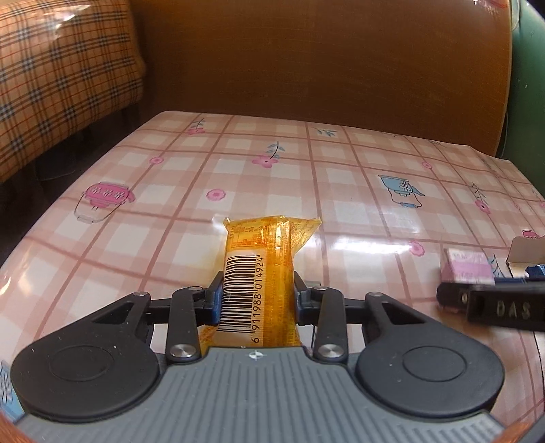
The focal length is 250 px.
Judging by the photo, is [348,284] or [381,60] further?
[381,60]

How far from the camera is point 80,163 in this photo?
23.23 inches

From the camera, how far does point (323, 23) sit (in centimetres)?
66.0

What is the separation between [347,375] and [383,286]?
127mm

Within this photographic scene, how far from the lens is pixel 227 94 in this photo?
863 millimetres

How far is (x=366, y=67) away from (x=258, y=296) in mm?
908

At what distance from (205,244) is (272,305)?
85 mm

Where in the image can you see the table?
(358, 211)

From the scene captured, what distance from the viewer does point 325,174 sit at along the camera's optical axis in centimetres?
26.4

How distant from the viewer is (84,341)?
0.051 m

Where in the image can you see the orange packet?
(269,252)

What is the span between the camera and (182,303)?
8.8 cm

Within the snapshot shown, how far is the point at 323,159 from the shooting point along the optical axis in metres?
0.290

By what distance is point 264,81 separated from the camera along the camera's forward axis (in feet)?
2.683

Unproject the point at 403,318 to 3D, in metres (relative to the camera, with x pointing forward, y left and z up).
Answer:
(0.075, -0.051, -0.038)

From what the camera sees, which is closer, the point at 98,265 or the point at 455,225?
the point at 98,265

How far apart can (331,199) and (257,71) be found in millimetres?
762

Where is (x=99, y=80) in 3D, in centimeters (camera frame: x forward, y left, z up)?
(56.6, 50.6, 41.2)

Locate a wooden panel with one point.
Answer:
(324, 68)

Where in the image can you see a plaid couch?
(61, 68)
